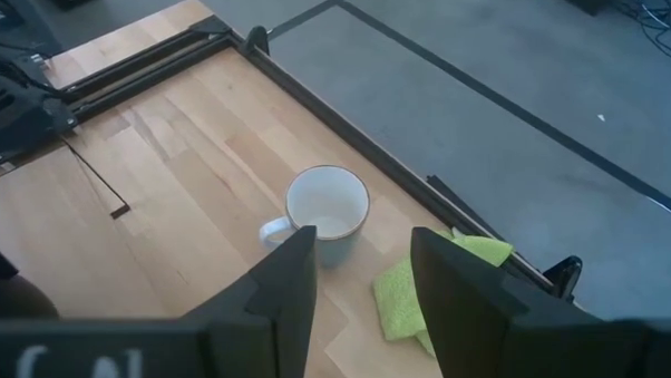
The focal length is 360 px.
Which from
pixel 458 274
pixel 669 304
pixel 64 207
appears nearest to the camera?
pixel 458 274

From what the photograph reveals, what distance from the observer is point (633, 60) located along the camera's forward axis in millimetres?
2042

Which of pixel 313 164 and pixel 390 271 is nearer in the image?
pixel 390 271

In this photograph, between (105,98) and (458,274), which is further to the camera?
(105,98)

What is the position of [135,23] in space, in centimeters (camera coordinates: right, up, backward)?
(-41.7, 34.3, -74.6)

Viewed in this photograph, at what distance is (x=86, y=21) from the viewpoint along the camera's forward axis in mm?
2184

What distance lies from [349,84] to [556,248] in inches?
47.97

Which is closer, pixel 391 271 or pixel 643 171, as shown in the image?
pixel 391 271

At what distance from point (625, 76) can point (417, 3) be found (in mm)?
1267

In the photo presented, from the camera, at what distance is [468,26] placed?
2.19m

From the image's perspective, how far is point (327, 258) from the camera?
445 millimetres

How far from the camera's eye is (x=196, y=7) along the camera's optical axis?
0.78m

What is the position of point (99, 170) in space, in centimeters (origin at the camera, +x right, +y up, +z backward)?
(-36.2, 2.9, -55.4)

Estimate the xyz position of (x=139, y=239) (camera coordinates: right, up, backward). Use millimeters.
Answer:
(-268, -69, -497)

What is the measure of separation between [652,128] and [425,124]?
114.5 cm

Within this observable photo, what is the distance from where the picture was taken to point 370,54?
2032 millimetres

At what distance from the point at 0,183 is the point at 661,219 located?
2.07 meters

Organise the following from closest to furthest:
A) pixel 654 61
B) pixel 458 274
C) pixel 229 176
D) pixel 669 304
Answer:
pixel 458 274
pixel 229 176
pixel 669 304
pixel 654 61

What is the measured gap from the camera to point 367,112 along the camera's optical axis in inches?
70.54

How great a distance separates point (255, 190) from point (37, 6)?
269.9cm

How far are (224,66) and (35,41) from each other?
1.79 metres

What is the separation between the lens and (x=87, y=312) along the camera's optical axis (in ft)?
1.00

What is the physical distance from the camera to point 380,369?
0.42 metres
